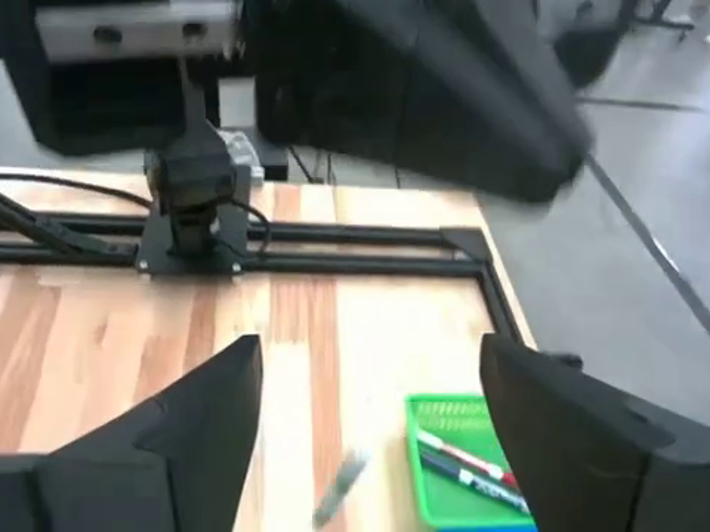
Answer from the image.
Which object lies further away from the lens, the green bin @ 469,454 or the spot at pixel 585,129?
the green bin @ 469,454
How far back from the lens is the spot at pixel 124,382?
46.3 cm
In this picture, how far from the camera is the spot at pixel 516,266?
194.8 cm
